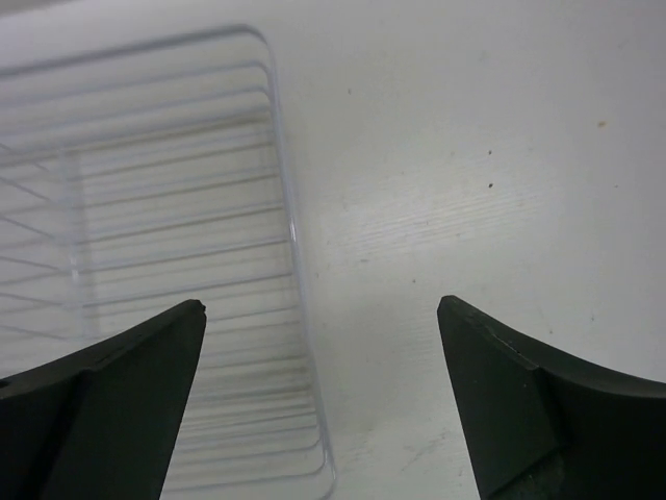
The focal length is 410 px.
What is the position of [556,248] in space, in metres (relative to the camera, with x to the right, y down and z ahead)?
(0.190, -0.004, 0.351)

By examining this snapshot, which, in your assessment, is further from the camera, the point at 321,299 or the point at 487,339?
the point at 321,299

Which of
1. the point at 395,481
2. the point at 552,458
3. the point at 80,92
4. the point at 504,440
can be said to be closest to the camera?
the point at 552,458

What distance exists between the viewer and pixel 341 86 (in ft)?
1.20

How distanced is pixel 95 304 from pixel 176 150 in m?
0.16

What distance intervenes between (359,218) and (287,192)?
68 mm

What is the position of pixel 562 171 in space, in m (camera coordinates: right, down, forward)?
(0.197, -0.071, 0.354)

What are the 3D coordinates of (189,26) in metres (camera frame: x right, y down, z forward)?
(-0.134, -0.210, 0.377)

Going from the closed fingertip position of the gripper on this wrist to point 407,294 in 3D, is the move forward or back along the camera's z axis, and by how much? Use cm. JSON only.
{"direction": "forward", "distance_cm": 20.8}

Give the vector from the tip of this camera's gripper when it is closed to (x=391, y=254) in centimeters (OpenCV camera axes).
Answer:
(5.5, -1.8, 21.0)

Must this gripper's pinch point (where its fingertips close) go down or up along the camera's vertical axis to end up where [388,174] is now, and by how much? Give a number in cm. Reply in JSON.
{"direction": "up", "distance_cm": 8.8}

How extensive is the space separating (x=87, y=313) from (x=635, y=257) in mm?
485

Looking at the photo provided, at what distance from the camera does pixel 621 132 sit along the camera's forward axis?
1.154 ft

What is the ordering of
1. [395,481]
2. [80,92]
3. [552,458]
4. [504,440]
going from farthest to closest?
[80,92] → [395,481] → [504,440] → [552,458]

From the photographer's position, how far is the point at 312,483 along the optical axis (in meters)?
0.35

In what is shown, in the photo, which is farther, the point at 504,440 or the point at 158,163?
the point at 158,163

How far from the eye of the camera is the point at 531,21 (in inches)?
14.16

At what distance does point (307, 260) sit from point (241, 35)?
0.21 metres

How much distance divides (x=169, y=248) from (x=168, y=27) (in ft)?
0.67

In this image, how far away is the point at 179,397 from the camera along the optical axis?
0.412ft

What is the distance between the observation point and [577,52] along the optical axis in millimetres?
357

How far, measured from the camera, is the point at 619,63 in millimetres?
354

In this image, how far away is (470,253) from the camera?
1.166 feet

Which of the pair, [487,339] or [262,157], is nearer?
[487,339]

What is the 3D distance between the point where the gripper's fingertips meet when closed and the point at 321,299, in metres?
0.21

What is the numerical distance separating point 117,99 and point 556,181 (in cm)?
40.3

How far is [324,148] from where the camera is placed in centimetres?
36.6
